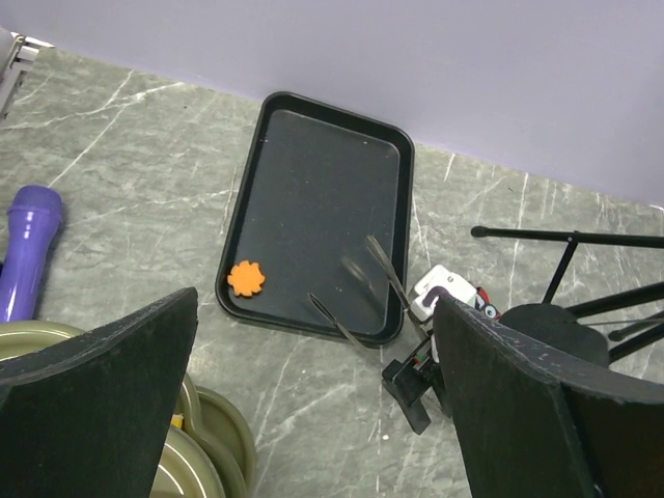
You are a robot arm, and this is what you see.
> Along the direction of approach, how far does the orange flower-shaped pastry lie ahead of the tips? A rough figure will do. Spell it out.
Twenty-one centimetres
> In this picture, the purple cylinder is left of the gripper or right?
Left
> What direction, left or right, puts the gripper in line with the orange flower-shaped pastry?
Left
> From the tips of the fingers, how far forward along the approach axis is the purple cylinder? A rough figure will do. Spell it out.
Eighteen centimetres
